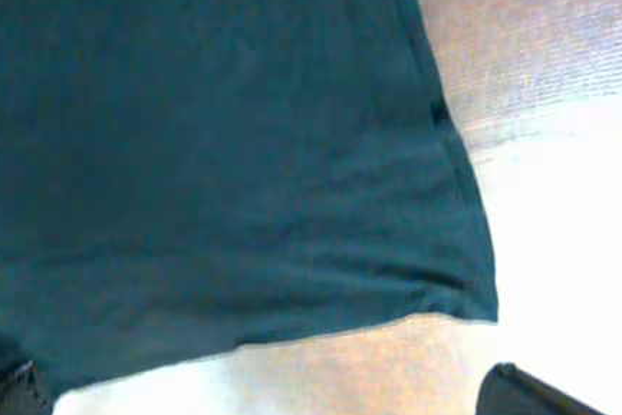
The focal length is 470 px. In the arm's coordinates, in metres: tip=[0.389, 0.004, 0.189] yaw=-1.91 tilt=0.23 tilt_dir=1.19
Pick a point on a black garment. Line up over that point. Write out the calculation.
Black garment: pixel (141, 180)
Where the gripper would land: (341, 141)
Offset right in the image ≈ -0.130 m
Offset up in the image ≈ -0.035 m
Image right, in the arm's axes = (cos(yaw), sin(yaw)) = (cos(-1.91), sin(-1.91)) = (-0.333, -0.943)
Image up, in the arm's axes = (-sin(yaw), cos(yaw)) = (0.943, -0.333)
Move = offset right × image right + offset up × image up = -0.130 × (-0.333, -0.943) + (-0.035) × (0.943, -0.333) = (0.010, 0.134) m
New position = tip + move = (0.389, 0.004) + (0.010, 0.134) = (0.399, 0.138) m
Length of the move = √(0.010² + 0.134²) = 0.134 m
Lined up already (within 0.02 m)? 0.134 ≥ 0.02, so no
